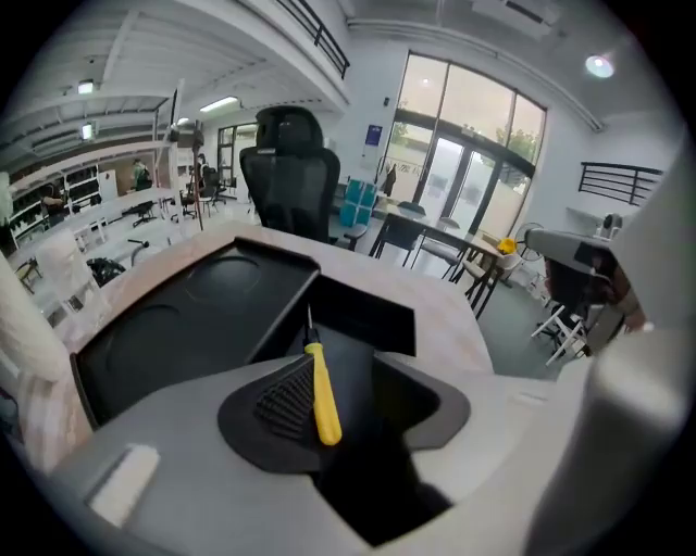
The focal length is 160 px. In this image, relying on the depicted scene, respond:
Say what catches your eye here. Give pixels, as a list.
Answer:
- screwdriver (322,394)

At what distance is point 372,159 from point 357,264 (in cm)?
388.5

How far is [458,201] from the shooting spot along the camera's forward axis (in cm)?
325.9

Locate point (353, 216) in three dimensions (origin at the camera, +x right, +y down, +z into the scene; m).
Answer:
(0.204, -1.160, 3.142)

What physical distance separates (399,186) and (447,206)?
1.270 meters

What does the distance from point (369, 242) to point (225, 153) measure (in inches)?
242.11

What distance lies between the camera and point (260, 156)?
20.69 inches

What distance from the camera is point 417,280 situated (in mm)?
393

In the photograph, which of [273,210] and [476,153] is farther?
[476,153]

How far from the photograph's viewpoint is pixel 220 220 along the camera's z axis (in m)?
3.040

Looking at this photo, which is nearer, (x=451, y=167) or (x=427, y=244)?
(x=427, y=244)

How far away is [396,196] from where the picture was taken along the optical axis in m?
3.606

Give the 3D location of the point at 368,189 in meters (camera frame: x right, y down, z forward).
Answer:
(0.453, -1.587, 2.816)

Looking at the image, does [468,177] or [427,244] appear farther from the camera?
[468,177]

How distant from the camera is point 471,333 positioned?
0.885ft

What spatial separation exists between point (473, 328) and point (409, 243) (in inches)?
58.78

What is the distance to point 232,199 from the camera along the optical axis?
4.621 m

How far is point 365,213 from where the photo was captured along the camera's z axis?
306.6cm
